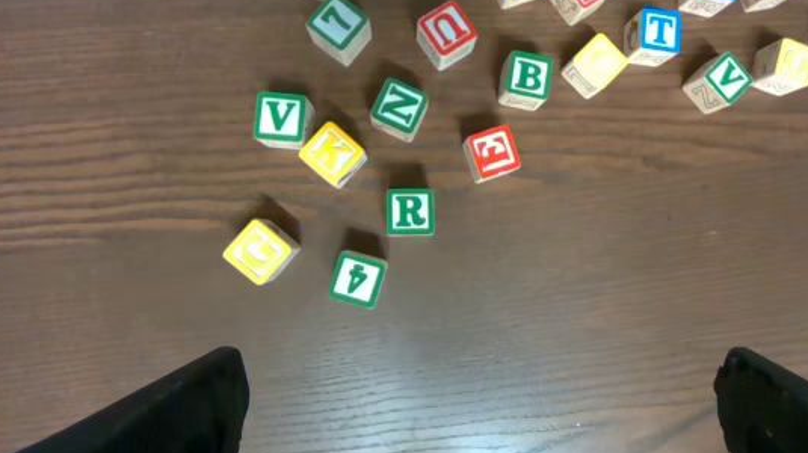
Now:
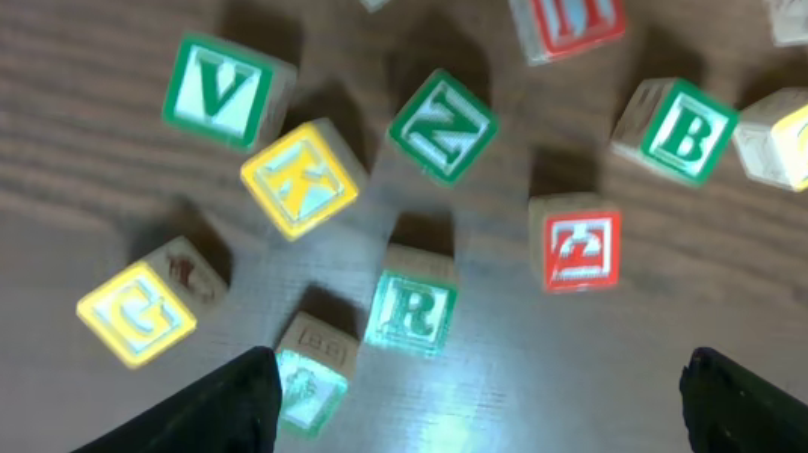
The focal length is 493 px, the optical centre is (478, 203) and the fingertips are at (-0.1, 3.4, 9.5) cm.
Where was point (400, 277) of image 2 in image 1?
[398, 193]
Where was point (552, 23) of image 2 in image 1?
[438, 40]
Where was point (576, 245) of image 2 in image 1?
[489, 149]
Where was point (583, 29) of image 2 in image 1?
[455, 38]
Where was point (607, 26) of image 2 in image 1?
[467, 33]
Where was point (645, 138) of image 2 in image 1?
[507, 83]
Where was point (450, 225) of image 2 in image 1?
[421, 172]
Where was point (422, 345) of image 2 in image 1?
[421, 231]
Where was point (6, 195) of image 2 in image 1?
[166, 220]
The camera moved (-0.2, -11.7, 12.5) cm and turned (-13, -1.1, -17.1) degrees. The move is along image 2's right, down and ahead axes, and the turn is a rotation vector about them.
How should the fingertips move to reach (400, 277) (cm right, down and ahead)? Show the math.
In image 1: (398, 193)
Lens distortion: small
Corrected for the turn = (398, 193) rotated by (13, 1.1, 17.1) degrees = (429, 58)
Shift in y = 58 - 277 = -219 px
Pixels from centre = 58 - 203 = -145 px
Depth = (focal length * move down - pixels from centre * move ahead) / shift = (493 * (-11.7) - (-145) * 12.5) / (-219) = (-5768.1 - (-1812.5)) / (-219) = -3955.6 / (-219) = 18.1 cm
Right of the camera = (x - centre x) * depth / focal length = (400 - 478) * 18.1 / 493 = -2.9 cm
Down from the camera = (y - centre y) * depth / focal length = (277 - 203) * 18.1 / 493 = 2.7 cm
From the fingertips = (right, down, depth) - fingertips = (-2.9, 2.7, 18.1) - (-0.1, 3.4, 9.5) = (-2.8, -0.7, 8.6) cm
Would the fingertips close on that exact spot? no
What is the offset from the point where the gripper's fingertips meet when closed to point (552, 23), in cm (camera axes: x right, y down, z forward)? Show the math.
In image 1: (438, 40)
Lens distortion: small
Corrected for the turn = (438, 40) rotated by (13, 1.1, 17.1) degrees = (517, -99)
Shift in y = -99 - 23 = -122 px
Pixels from centre = -99 - 203 = -302 px
Depth = (focal length * move down - pixels from centre * move ahead) / shift = (493 * (-11.7) - (-302) * 12.5) / (-122) = (-5768.1 - (-3775)) / (-122) = -1993.1 / (-122) = 16.3 cm
Right of the camera = (x - centre x) * depth / focal length = (552 - 478) * 16.3 / 493 = 2.4 cm
Down from the camera = (y - centre y) * depth / focal length = (23 - 203) * 16.3 / 493 = -6.0 cm
From the fingertips = (right, down, depth) - fingertips = (2.4, -6.0, 16.3) - (-0.1, 3.4, 9.5) = (2.5, -9.4, 6.8) cm
Would the fingertips close on that exact spot? no
